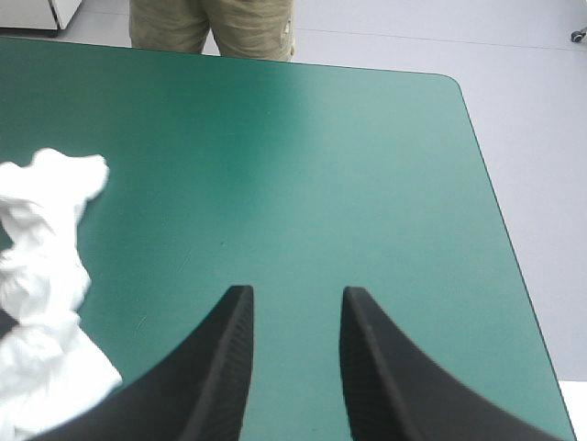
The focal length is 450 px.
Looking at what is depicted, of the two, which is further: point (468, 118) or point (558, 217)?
point (558, 217)

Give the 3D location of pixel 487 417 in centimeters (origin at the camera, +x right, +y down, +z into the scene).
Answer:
(2.8, 3.1, 6.6)

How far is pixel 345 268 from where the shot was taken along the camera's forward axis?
0.492 meters

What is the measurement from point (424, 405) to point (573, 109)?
2261mm

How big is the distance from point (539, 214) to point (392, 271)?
1298mm

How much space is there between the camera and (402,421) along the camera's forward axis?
6.4 centimetres

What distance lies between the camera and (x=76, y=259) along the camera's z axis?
18.25 inches

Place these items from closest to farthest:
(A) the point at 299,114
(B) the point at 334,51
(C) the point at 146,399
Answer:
(C) the point at 146,399
(A) the point at 299,114
(B) the point at 334,51

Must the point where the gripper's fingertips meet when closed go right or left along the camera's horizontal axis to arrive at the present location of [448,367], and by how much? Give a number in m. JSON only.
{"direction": "right", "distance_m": 0.145}

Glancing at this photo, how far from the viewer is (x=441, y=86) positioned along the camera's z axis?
72.7cm

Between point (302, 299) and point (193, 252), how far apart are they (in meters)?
0.130

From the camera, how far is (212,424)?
0.069m

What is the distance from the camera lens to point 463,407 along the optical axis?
0.068 metres

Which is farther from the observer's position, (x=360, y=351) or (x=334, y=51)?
(x=334, y=51)

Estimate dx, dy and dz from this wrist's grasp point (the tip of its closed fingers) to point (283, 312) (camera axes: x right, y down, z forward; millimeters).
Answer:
(-10, 81, 330)

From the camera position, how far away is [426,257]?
506mm

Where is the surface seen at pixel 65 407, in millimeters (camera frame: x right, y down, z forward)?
(-180, 165, 363)

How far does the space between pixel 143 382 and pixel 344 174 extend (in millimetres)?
525

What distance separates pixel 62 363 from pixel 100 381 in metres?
0.035

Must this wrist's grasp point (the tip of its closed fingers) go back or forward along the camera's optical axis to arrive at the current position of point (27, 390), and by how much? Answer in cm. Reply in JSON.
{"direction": "forward", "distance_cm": 23.0}

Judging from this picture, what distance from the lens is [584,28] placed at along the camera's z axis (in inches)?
94.94

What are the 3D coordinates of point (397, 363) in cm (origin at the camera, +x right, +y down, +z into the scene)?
(1.9, 3.0, 8.2)

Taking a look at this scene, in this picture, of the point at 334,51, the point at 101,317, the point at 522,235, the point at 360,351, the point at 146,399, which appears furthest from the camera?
the point at 334,51

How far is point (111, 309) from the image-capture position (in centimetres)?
44.5

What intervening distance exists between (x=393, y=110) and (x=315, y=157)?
16.0cm

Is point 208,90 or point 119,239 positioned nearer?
point 119,239

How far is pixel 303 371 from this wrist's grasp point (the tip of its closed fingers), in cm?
32.0
